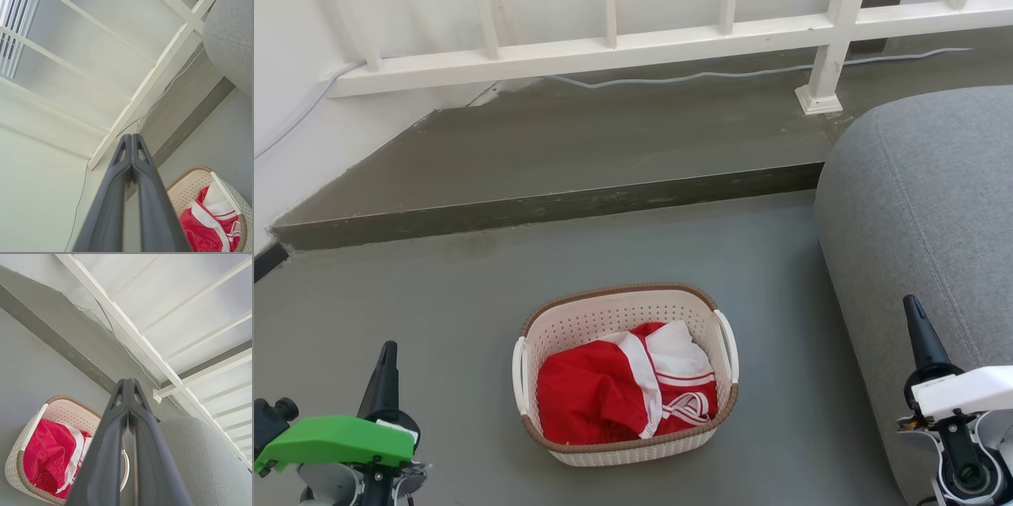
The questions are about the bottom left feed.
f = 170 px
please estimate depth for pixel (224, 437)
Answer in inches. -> 50.4
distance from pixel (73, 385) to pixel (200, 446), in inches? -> 20.5
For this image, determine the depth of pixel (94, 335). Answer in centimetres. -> 81.9
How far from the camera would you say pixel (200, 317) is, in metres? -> 0.929
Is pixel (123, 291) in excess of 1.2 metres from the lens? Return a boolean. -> False
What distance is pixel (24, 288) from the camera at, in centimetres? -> 59.7
